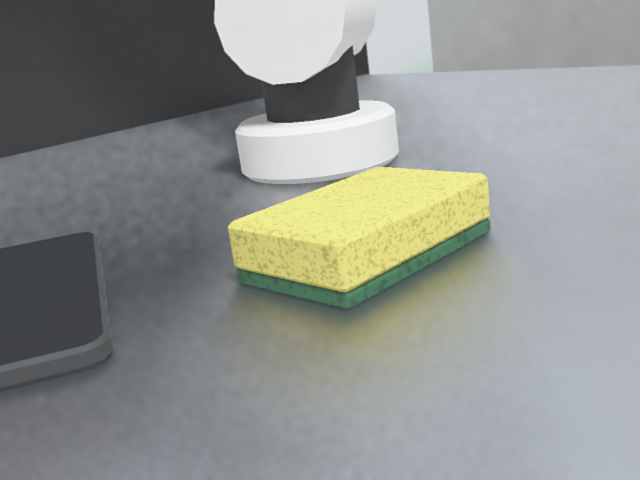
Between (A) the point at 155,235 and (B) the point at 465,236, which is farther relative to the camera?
(A) the point at 155,235

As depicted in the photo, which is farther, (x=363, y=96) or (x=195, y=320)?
(x=363, y=96)

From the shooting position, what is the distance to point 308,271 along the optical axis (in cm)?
27.0

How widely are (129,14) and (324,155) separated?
460 millimetres

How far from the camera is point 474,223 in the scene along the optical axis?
31.5 cm

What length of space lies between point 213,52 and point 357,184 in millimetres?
613

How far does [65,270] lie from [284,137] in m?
0.172

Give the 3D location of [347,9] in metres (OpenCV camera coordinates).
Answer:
(0.016, -0.133, 0.431)

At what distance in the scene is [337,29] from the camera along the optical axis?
0.430 meters

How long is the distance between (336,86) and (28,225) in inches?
8.11

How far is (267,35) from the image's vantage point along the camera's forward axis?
0.443 metres

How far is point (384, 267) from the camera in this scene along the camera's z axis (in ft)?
0.898

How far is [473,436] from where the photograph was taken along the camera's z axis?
0.180 meters

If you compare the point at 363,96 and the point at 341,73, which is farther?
the point at 363,96

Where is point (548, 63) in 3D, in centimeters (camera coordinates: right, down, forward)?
(123.5, -95.4, 403.0)

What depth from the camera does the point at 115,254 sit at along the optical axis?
36.7 centimetres

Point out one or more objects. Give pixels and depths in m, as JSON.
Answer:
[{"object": "sponge", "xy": [359, 233], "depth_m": 0.263}]

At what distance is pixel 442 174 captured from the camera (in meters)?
0.327
